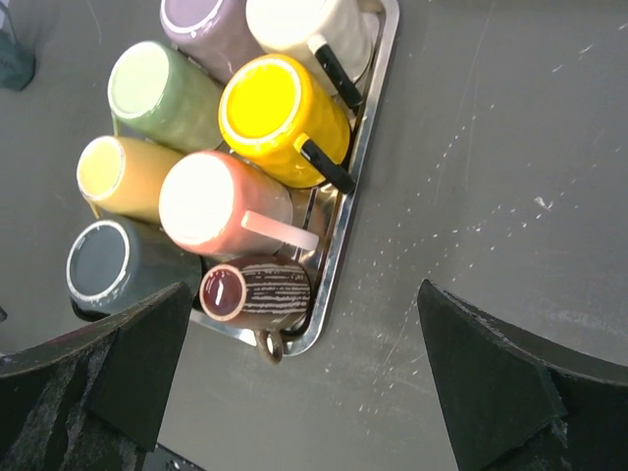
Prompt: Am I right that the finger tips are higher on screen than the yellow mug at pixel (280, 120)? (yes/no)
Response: No

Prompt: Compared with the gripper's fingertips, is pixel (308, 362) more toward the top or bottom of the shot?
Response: Bottom

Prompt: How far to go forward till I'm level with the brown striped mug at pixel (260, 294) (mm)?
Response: Approx. 72 mm

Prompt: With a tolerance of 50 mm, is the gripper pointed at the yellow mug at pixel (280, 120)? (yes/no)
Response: Yes

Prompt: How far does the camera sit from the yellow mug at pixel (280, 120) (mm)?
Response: Approx. 280 mm

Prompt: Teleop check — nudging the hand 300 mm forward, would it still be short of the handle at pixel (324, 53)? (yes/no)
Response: No

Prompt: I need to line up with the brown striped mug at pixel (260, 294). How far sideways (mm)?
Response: 36 mm to the left

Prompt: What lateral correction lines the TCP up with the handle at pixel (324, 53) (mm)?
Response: 12 mm to the right

